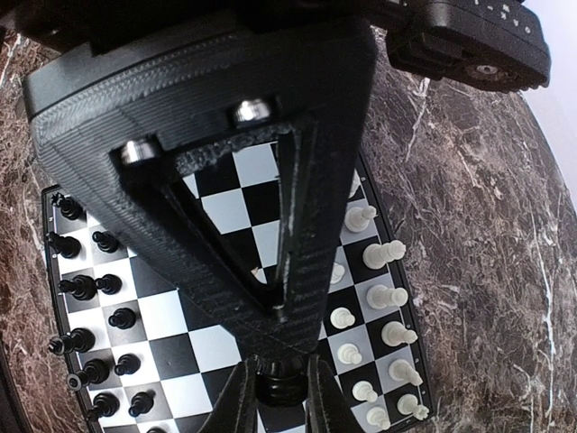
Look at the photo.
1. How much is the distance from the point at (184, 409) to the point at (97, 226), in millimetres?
153 millimetres
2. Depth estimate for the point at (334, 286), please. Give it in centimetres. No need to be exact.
22 centimetres
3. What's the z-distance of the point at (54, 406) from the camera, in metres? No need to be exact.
0.18 metres
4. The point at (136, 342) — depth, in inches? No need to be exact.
8 inches
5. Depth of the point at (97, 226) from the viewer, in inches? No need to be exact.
8 inches
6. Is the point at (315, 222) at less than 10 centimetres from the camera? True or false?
true
